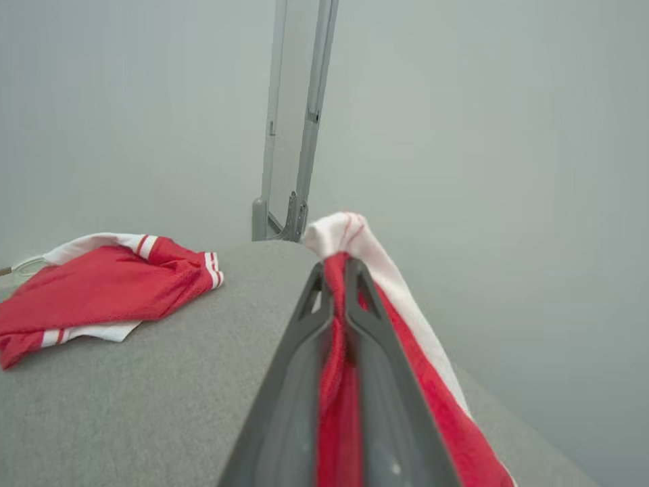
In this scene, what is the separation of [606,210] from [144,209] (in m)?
0.871

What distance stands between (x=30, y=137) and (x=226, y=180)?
1.314ft

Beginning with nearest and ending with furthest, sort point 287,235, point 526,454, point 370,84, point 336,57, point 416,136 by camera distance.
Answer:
point 526,454, point 416,136, point 370,84, point 336,57, point 287,235

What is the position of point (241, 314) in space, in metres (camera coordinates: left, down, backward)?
(0.090, 0.078, -0.367)

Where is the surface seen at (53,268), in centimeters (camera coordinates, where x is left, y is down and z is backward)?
(29.3, 2.7, -35.6)

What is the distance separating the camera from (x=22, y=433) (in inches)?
9.13

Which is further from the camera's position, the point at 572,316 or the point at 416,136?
the point at 416,136

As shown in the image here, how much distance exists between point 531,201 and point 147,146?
74.6 centimetres

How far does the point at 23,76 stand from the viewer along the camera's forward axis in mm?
539

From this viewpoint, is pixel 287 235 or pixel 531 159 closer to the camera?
pixel 531 159

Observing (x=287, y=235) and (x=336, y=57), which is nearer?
(x=336, y=57)

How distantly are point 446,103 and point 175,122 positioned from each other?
0.563 meters

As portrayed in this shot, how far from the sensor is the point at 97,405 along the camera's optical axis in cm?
25.6

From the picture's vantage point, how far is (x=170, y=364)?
297 millimetres

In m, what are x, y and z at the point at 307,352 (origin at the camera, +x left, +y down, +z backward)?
(0.004, 0.024, -0.073)

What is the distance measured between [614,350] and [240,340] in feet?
1.674

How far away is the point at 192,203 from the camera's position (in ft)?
2.781

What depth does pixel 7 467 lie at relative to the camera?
0.212m

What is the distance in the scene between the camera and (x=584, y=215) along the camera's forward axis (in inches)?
18.29

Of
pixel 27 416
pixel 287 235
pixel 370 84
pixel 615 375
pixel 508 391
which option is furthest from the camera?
pixel 287 235

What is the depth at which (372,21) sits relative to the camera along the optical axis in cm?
72.2

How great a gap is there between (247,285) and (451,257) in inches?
16.25

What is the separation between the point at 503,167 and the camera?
54.8 cm
